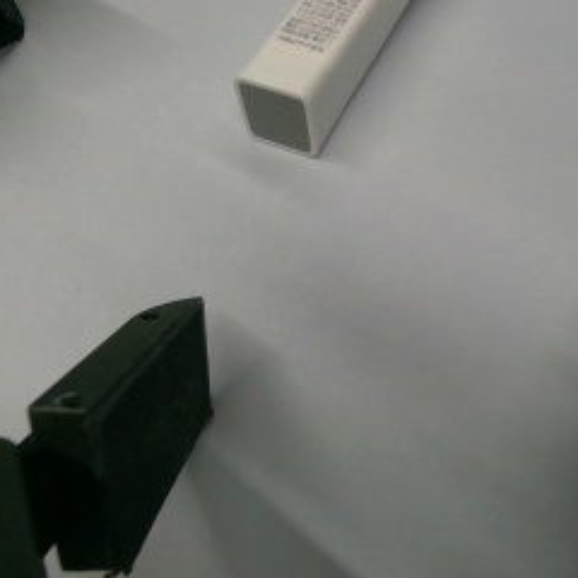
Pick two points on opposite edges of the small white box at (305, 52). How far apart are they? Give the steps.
True size ≈ 2.3 cm
Edge pixels: (275, 34), (358, 84)
Apparent size = √((358 − 275)² + (84 − 34)²) = 97 px
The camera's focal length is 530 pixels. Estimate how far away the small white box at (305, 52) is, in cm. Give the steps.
Depth = focal length × true size ÷ apparent size = 530 × 2.3 ÷ 97 = 12.6 cm
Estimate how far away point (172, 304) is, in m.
0.082
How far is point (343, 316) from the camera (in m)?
0.110
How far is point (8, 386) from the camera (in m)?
0.092
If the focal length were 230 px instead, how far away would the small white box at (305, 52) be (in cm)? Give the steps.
Depth = focal length × true size ÷ apparent size = 230 × 2.3 ÷ 97 = 5.5 cm
